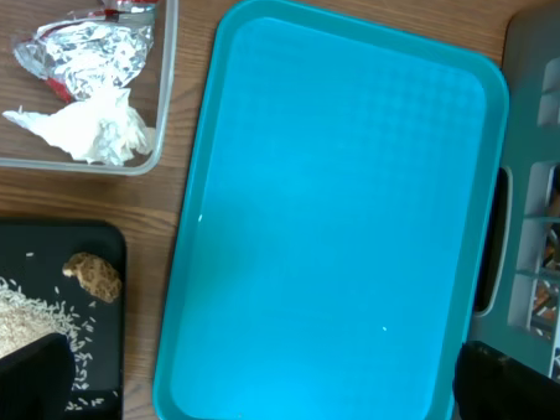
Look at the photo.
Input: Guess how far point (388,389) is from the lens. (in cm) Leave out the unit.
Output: 41.4
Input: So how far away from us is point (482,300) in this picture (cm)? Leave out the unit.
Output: 41.5
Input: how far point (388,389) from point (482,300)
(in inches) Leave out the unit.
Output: 5.2
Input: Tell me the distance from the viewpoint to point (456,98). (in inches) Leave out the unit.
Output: 16.5
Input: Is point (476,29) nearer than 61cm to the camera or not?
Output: yes
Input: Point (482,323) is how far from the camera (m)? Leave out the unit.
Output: 0.411
